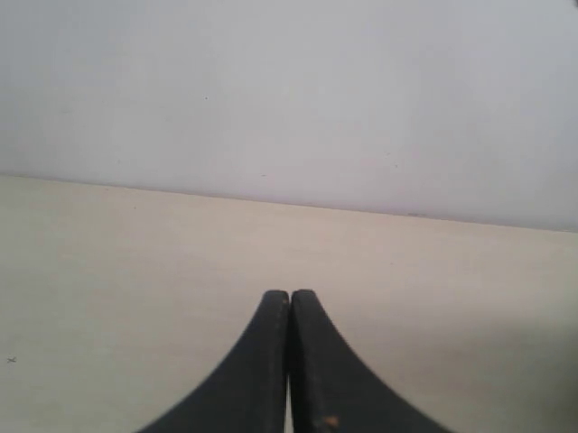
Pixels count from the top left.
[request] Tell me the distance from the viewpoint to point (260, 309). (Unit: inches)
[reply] 4 inches
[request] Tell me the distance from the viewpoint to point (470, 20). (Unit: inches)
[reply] 23 inches
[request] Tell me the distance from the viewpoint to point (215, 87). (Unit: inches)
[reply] 26 inches
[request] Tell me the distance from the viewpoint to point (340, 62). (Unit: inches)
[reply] 25 inches
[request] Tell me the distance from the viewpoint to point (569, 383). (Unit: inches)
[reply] 17 inches
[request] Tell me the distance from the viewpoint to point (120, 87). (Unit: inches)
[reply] 27 inches
